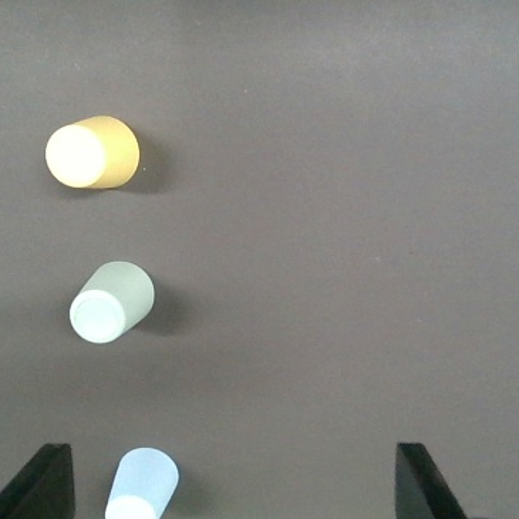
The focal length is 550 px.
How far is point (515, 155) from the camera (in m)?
0.571
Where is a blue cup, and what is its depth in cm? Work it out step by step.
Pixel: (144, 492)
Edge pixels: (113, 484), (167, 504)
Apparent size = √((167 - 113)² + (504 - 484)²) = 58 px
Real size ≈ 6.6 cm
Distance = focal length × real size / apparent size = 550 × 6.6 / 58 = 62.6 cm
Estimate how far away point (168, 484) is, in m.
0.655
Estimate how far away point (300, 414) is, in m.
0.658
